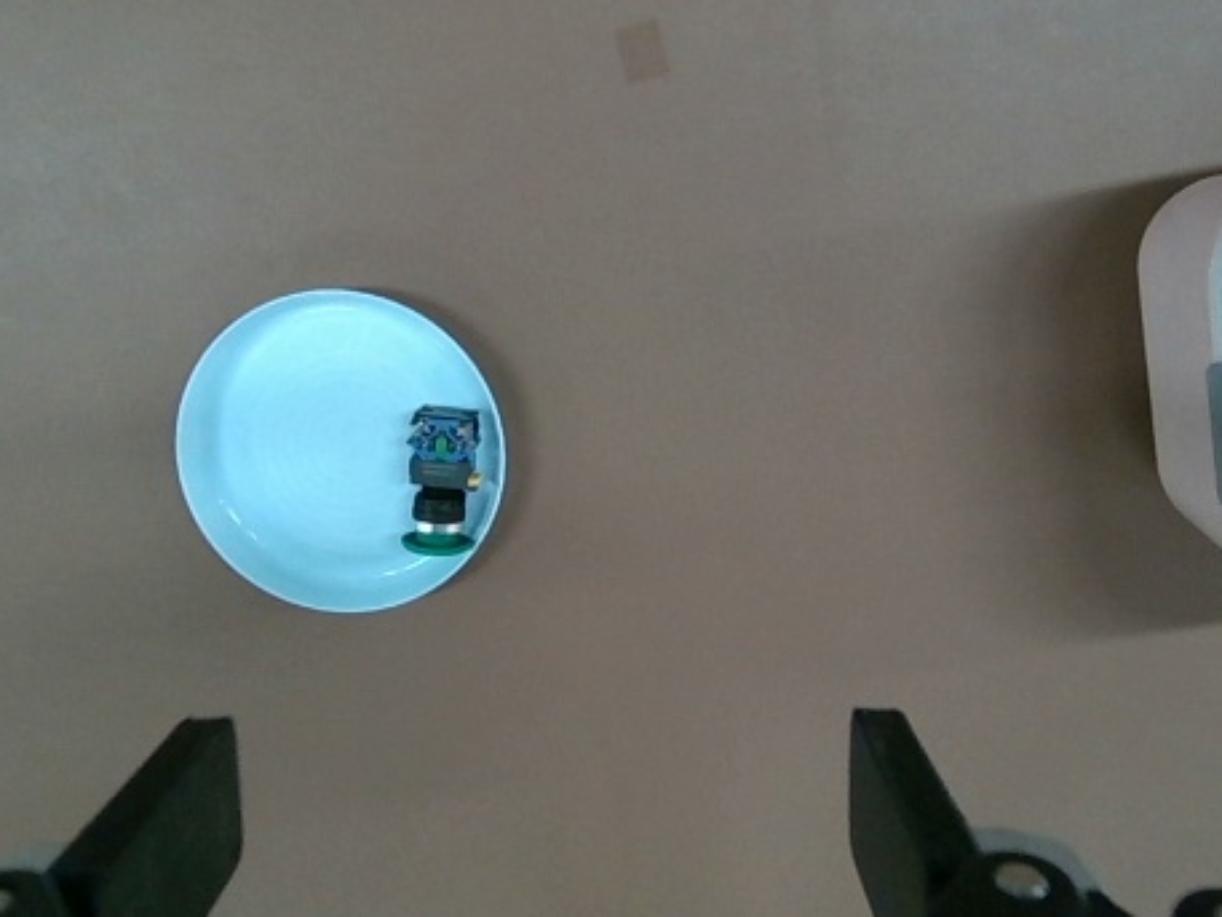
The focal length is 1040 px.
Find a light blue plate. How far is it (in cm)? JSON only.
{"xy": [300, 463], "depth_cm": 59.1}
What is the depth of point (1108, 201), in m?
0.554
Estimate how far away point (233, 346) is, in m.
0.575
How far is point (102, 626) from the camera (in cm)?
61.6
